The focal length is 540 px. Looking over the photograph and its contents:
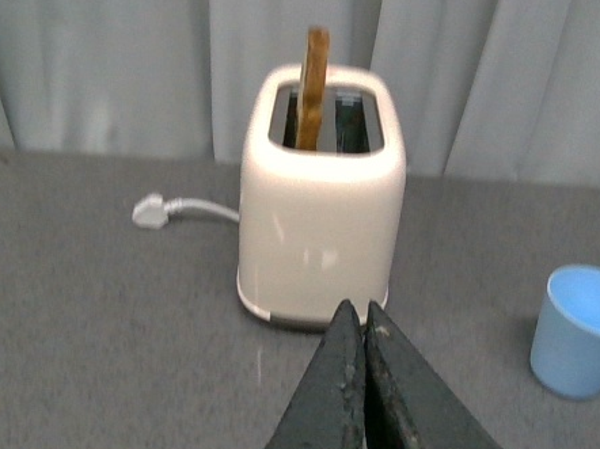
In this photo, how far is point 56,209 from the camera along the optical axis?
2.009 feet

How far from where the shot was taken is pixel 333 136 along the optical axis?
425mm

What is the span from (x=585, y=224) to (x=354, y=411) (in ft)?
2.168

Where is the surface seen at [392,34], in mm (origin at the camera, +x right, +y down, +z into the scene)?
(106, -218, 615)

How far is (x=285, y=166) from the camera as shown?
38.9 cm

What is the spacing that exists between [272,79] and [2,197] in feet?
1.173

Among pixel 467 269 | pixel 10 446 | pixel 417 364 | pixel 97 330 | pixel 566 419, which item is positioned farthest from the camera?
pixel 467 269

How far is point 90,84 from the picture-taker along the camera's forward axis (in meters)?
0.684

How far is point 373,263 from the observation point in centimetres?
43.6

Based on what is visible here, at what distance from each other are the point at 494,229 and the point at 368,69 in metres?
0.246

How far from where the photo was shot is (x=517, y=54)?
0.613 m

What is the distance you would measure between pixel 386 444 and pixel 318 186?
1.037 feet

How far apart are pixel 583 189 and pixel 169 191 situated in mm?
532

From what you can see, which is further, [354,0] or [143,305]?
[354,0]

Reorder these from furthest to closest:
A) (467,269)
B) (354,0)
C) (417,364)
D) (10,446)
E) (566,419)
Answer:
(354,0), (467,269), (566,419), (10,446), (417,364)

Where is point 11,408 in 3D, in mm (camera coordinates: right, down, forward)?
(-212, 136, 399)

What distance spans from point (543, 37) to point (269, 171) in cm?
40.0

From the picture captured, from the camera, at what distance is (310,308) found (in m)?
0.451

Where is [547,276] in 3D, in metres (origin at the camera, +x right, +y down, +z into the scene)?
(0.257, 0.053, 0.559)

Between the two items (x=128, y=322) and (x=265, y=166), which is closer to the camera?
(x=265, y=166)

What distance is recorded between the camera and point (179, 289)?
1.679ft

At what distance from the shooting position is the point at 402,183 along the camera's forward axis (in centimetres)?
41.4

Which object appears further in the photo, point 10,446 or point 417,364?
point 10,446
